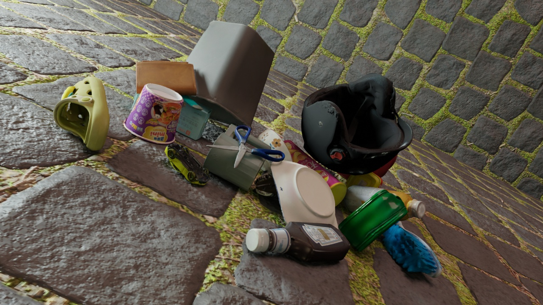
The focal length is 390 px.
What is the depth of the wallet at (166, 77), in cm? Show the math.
Opposite edges: (136, 76), (195, 78)
Physical size parallel to the image plane: about 13.7 cm
Size in pixels = sqrt((195 - 136)^2 + (78 - 76)^2) = 59 px
Depth = focal length * physical size / size in pixels = 390 * 13.7 / 59 = 90.6 cm
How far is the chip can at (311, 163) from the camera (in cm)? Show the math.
Opposite edges: (284, 140), (342, 199)
Physical size parallel to the image plane: about 20.5 cm
Size in pixels = sqrt((342 - 284)^2 + (199 - 140)^2) = 83 px
Depth = focal length * physical size / size in pixels = 390 * 20.5 / 83 = 96.3 cm
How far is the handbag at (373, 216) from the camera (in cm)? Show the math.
Opposite edges: (347, 239), (399, 197)
Physical size parallel to the image plane: about 13.5 cm
Size in pixels = sqrt((399 - 347)^2 + (239 - 197)^2) = 67 px
Depth = focal length * physical size / size in pixels = 390 * 13.5 / 67 = 78.6 cm
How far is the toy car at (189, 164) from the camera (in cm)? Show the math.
Opposite edges: (168, 145), (204, 185)
Physical size parallel to the image plane: about 10.3 cm
Size in pixels = sqrt((204 - 168)^2 + (185 - 145)^2) = 54 px
Depth = focal length * physical size / size in pixels = 390 * 10.3 / 54 = 74.4 cm
